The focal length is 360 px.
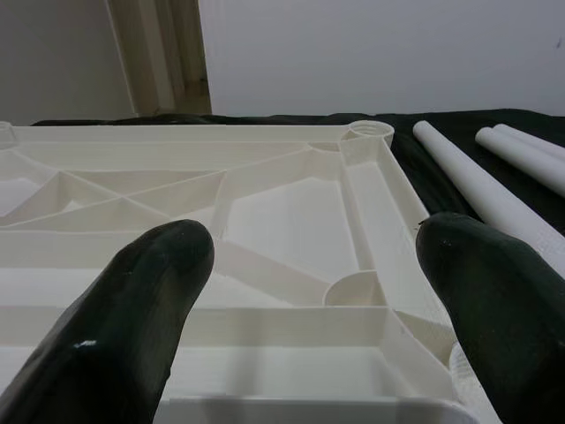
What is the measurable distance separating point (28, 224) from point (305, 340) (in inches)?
8.72

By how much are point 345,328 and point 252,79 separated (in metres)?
0.415

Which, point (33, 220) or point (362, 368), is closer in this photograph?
point (362, 368)

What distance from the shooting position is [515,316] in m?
0.065

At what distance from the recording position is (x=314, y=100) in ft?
1.713

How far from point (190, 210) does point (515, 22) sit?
50.3cm

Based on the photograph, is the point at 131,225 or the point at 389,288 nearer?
the point at 389,288

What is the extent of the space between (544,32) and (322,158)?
0.402 metres

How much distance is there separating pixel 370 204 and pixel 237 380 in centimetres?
17.9

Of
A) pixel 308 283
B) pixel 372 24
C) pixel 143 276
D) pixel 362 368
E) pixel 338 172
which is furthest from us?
pixel 372 24

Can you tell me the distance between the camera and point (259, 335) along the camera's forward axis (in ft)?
0.574

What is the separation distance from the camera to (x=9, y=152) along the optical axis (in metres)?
0.340

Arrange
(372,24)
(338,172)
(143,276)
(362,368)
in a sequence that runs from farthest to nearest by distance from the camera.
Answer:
(372,24) > (338,172) > (362,368) > (143,276)

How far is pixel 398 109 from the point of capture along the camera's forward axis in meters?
0.532

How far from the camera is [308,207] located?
0.999 ft

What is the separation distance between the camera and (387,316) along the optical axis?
0.570ft

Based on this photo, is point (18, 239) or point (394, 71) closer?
point (18, 239)

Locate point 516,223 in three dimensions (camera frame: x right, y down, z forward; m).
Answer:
(0.167, 0.010, 0.260)

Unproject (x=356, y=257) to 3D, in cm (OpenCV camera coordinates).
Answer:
(4.7, 3.2, 24.4)

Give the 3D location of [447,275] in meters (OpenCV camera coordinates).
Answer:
(0.039, 0.016, 0.087)

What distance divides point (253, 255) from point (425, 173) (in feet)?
0.744

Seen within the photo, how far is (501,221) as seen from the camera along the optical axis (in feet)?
0.891

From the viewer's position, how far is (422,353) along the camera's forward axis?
15.5cm
